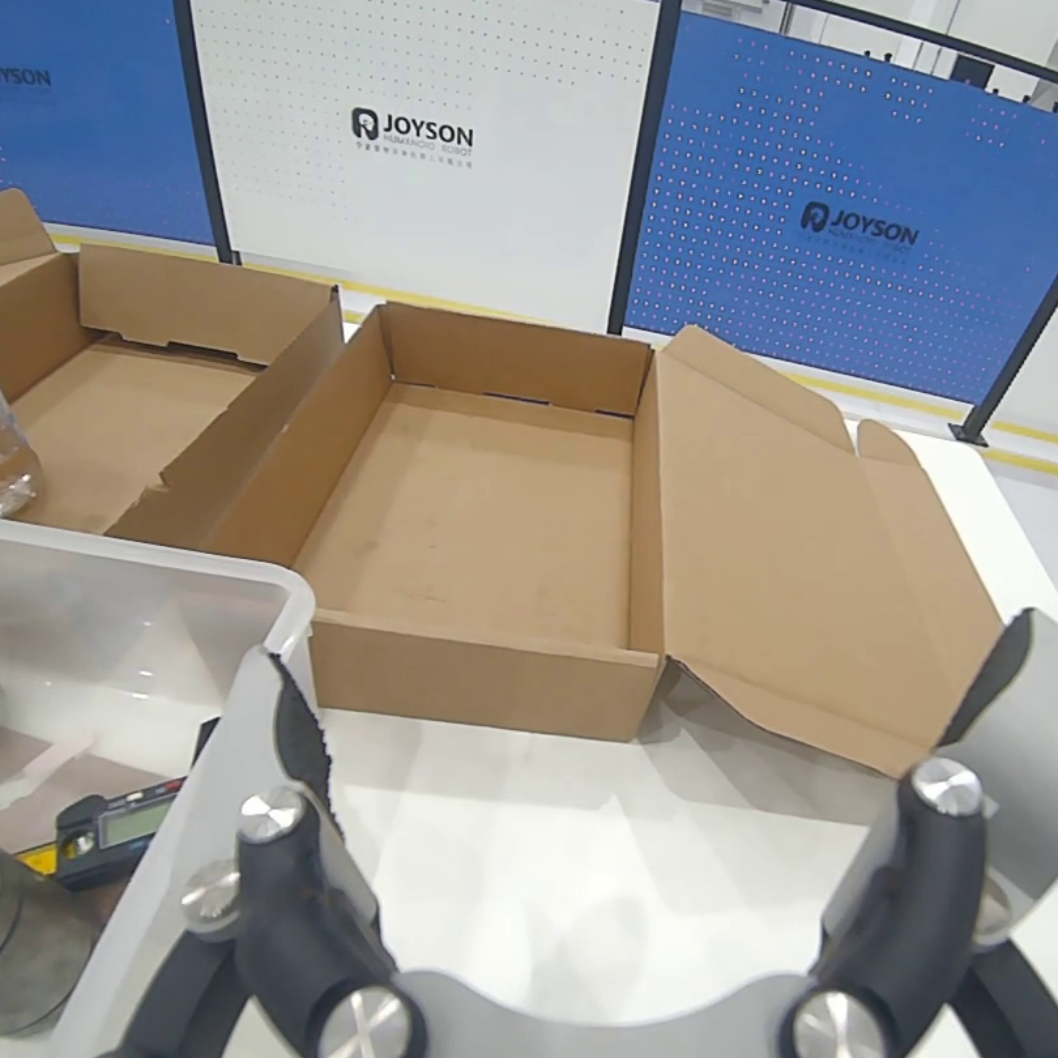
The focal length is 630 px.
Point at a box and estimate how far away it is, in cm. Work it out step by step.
Location: (513, 517)
Edges: (166, 475), (975, 573)
Size in the image = √((975 − 166)² + (573 − 475)²) = 815 px
Real size ≈ 52.0 cm
Depth = focal length × real size / size in the image = 630 × 52.0 / 815 = 40.2 cm
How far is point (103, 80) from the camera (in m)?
1.881
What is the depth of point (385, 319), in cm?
46.8
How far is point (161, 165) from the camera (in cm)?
207.4
